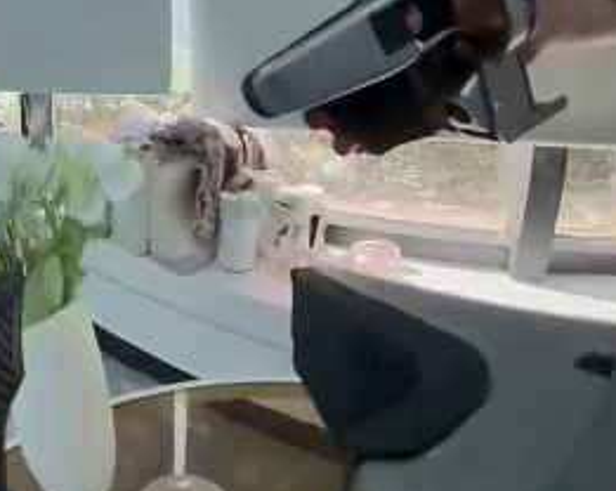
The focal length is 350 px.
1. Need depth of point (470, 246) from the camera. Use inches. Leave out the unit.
35.1
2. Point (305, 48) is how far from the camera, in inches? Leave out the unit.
5.5
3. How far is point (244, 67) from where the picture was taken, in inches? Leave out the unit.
30.6
